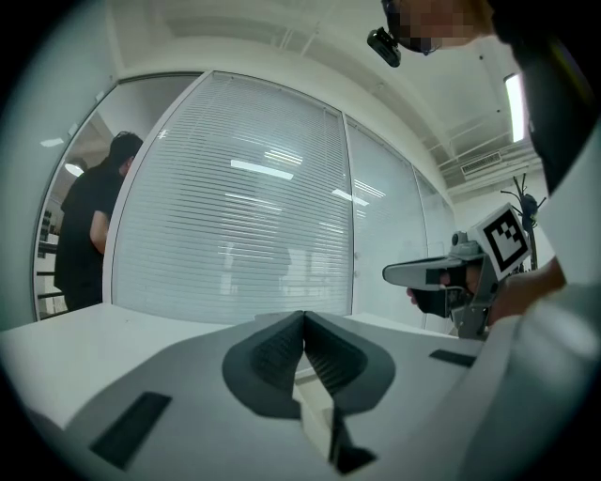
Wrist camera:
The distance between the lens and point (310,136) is 737 millimetres.
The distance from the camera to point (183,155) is 453 millimetres.
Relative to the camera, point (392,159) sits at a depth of 1103 millimetres.
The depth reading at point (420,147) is 1670 millimetres.
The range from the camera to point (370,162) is 928 millimetres.
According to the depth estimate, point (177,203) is 435 millimetres from the camera.
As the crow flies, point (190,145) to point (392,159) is 1545 millimetres.
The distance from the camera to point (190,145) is 467 millimetres.
